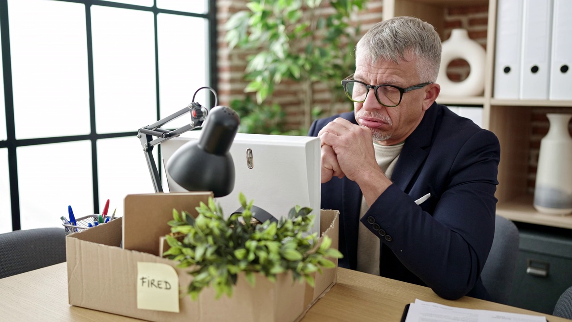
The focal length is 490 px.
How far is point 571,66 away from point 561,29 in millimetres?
160

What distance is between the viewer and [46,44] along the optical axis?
7.52 feet

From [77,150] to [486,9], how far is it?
2240mm

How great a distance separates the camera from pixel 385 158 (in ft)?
5.36

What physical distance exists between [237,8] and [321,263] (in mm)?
2640

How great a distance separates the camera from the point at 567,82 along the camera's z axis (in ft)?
6.84

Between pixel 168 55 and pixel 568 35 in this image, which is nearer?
pixel 568 35

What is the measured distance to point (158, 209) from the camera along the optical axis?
0.96m

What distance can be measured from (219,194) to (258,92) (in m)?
2.03

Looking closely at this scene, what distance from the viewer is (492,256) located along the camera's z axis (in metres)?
1.50

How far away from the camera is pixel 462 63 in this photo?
2.72 meters

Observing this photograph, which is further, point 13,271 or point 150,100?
point 150,100

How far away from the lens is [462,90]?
7.90 ft

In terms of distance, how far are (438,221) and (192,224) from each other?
2.25 ft

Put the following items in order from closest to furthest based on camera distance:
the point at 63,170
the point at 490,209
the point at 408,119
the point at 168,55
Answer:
the point at 490,209
the point at 408,119
the point at 63,170
the point at 168,55

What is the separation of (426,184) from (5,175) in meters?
1.82

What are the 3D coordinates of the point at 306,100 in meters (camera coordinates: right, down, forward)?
(0.13, -0.38, 3.11)

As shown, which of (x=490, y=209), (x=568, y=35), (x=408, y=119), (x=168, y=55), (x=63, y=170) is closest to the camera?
(x=490, y=209)

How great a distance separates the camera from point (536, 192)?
7.44 ft

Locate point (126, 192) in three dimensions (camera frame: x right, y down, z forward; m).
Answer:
(-0.90, 0.18, 2.79)

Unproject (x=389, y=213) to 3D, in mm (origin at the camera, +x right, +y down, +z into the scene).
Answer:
(244, 123, 1167)

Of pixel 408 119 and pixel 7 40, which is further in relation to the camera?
pixel 7 40

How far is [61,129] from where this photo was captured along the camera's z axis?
7.88 feet
